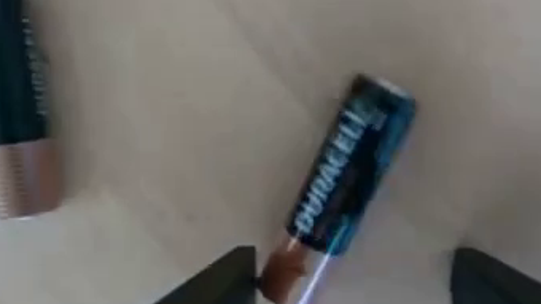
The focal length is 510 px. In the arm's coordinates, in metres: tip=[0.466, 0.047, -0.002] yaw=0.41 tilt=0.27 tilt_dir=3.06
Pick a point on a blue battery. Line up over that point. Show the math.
Blue battery: pixel (338, 193)
Going straight down, the gripper lands at: (361, 263)
Offset right in the image ≈ -0.002 m
Offset up in the image ≈ 0.020 m
Image right, in the arm's axes = (cos(yaw), sin(yaw)) = (cos(0.41), sin(0.41)) = (0.917, 0.399)
Image up, in the arm's axes = (-sin(yaw), cos(yaw)) = (-0.399, 0.917)
Move = offset right × image right + offset up × image up = -0.002 × (0.917, 0.399) + 0.020 × (-0.399, 0.917) = (-0.010, 0.018) m
Target = tip + move = (0.466, 0.047) + (-0.010, 0.018) = (0.456, 0.065) m
Length of the move = √((-0.010)² + 0.018²) = 0.021 m
Lined up to begin with (within 0.02 m)? 0.021 ≥ 0.02, so no
